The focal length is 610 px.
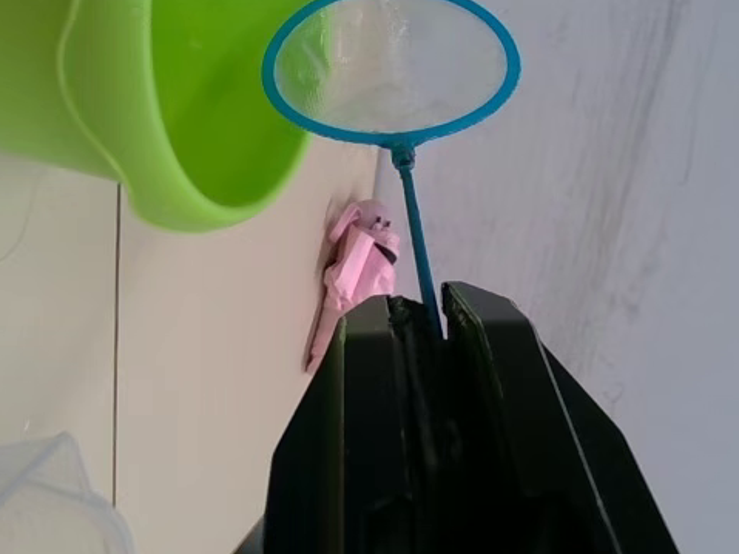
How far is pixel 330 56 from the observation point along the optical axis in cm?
18.1

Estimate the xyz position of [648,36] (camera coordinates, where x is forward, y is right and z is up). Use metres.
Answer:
(0.594, 0.276, 0.238)

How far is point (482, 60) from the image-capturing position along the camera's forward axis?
0.186m

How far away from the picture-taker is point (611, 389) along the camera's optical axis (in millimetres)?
670

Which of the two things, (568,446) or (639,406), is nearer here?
(568,446)

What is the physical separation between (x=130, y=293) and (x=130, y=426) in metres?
0.075

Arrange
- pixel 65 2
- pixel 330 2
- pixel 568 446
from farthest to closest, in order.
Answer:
pixel 330 2 > pixel 65 2 > pixel 568 446

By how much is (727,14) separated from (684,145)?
4.83 inches

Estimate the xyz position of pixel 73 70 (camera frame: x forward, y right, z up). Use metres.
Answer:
(0.141, -0.069, 0.048)

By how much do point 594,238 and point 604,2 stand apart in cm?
23.6

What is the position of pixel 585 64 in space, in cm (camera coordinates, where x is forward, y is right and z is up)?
(61.1, 21.9, 21.6)

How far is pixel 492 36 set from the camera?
0.193 metres

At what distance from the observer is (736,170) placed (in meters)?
0.588

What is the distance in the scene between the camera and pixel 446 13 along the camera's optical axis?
0.198 metres

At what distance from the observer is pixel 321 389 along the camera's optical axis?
0.228 ft

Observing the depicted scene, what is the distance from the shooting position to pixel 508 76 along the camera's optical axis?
0.595ft

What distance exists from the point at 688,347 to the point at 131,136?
64.1 cm

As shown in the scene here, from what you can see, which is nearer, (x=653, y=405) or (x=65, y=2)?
(x=65, y=2)

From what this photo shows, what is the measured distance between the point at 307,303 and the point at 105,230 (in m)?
0.283

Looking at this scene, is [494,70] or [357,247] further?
[357,247]

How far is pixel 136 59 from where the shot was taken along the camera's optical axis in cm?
13.7

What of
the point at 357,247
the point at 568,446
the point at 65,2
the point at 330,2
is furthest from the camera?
the point at 357,247

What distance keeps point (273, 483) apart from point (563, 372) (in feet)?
0.111
